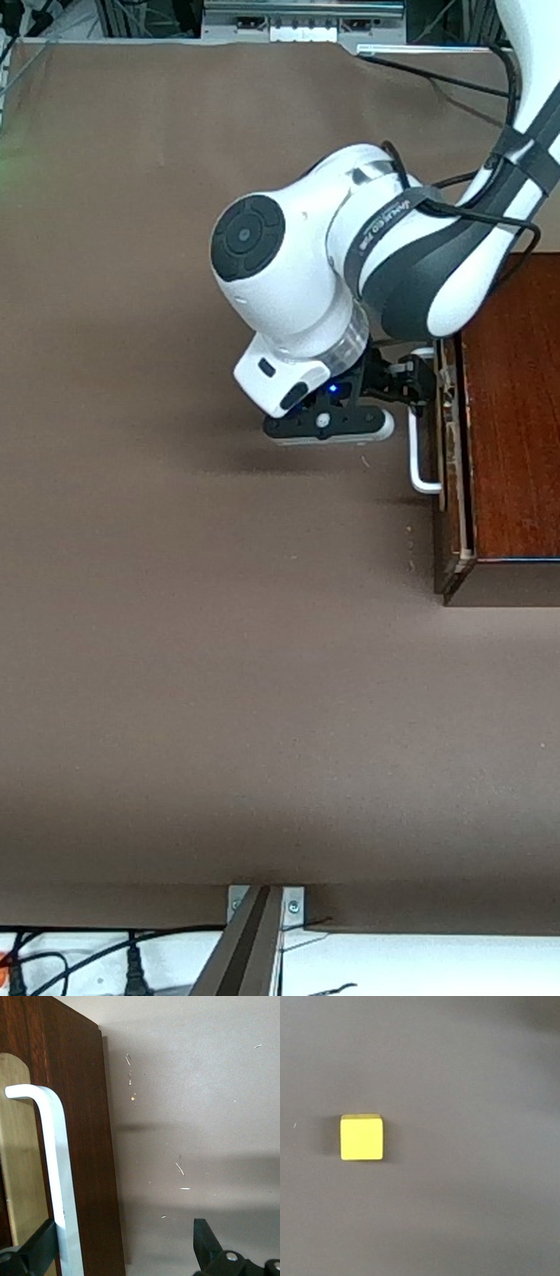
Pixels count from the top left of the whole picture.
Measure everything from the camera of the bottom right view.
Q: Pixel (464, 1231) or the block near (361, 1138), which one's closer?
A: The block near (361, 1138).
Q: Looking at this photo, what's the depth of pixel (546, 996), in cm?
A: 57.1 cm.
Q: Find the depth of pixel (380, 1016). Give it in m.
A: 0.546 m.
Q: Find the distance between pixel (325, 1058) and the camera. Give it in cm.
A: 54.4 cm.
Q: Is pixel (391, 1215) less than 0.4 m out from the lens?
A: No.
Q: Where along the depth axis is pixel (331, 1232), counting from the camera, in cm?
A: 57.9 cm.
